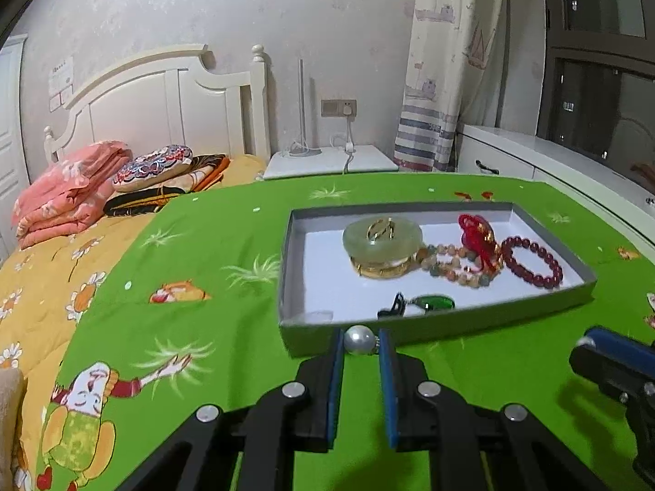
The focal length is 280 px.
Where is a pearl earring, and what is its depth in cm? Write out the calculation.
Location: (360, 340)
Opposite edges: (344, 339), (377, 339)
Apparent span = 377 − 344 = 33 px
Actual span ≈ 1.4 cm
Distance from the camera = focal length × actual span ÷ apparent span = 280 × 1.4 ÷ 33 = 11.9 cm
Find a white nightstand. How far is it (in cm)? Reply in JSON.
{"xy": [331, 160], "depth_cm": 111.8}
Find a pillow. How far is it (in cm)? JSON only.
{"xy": [152, 167], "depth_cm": 78.4}
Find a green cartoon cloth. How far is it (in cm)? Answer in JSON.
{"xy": [226, 286], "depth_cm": 24.0}
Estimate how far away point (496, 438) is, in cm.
6.1
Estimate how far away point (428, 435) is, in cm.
6.7
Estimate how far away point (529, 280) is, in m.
0.24
